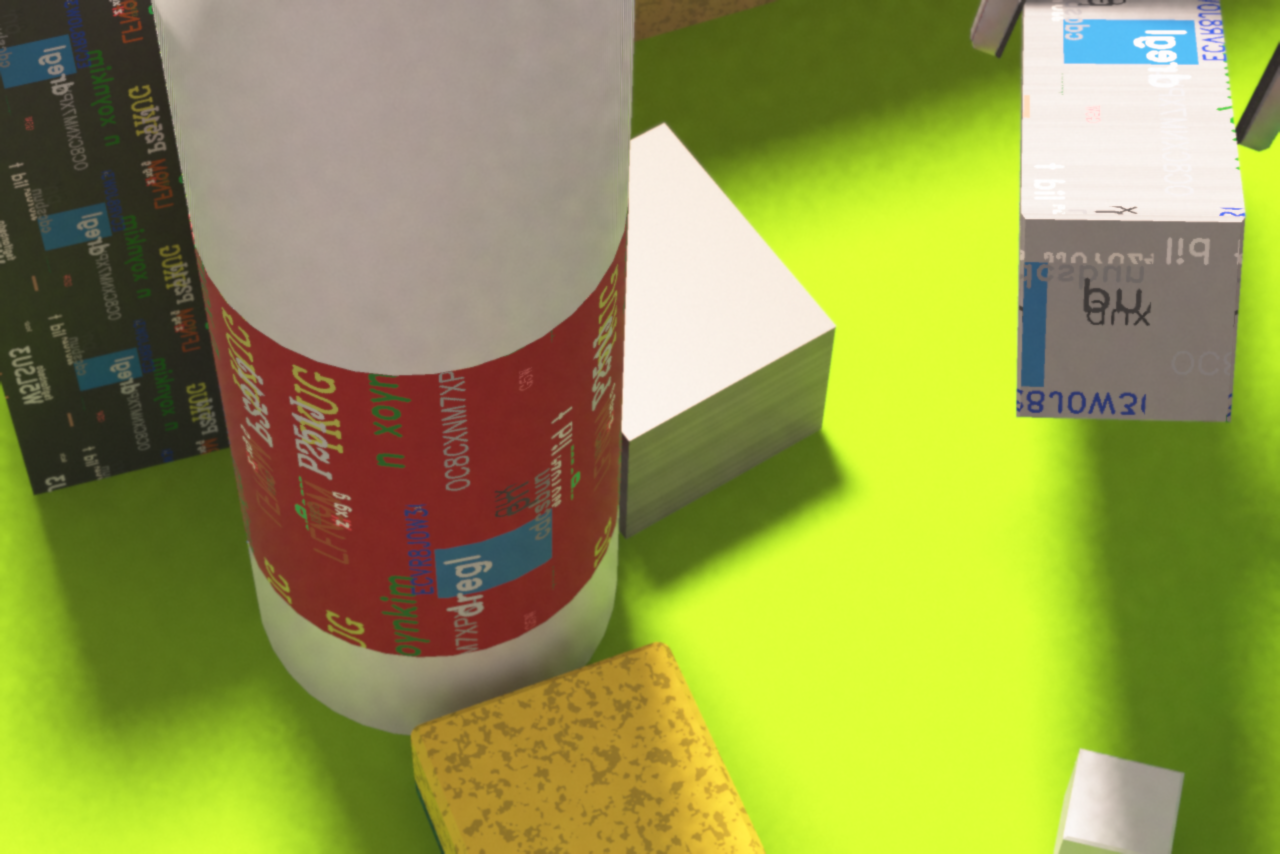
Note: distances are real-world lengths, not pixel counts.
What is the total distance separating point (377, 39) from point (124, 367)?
0.223 metres

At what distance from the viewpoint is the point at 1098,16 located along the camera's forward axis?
63.5 cm

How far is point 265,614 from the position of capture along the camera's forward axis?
701 millimetres

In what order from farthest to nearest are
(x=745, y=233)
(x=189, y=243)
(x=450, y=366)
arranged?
(x=745, y=233) > (x=189, y=243) > (x=450, y=366)

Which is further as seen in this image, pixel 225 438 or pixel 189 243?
pixel 225 438

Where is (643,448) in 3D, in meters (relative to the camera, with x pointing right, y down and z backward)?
(0.001, 0.005, -0.700)

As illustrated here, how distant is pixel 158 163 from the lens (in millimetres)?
642

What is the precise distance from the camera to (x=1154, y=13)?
635mm

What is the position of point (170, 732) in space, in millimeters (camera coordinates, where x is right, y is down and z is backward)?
(-111, 72, -700)

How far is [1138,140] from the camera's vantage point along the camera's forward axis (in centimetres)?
58.4

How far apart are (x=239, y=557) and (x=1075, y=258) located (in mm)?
252

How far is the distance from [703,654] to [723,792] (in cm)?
5.9

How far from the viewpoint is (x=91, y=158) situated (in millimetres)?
633

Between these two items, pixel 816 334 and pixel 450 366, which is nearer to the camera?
pixel 450 366

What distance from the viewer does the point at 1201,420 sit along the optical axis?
22.80 inches

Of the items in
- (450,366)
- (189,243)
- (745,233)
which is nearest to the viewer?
(450,366)

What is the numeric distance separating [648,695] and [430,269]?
0.542ft

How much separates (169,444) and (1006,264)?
0.732ft

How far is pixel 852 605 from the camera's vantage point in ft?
2.370

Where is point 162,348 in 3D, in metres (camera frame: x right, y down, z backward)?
(-0.113, -0.019, -0.698)

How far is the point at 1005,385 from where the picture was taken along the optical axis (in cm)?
75.8

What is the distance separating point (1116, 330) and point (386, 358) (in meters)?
0.141

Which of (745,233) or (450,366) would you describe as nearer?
(450,366)
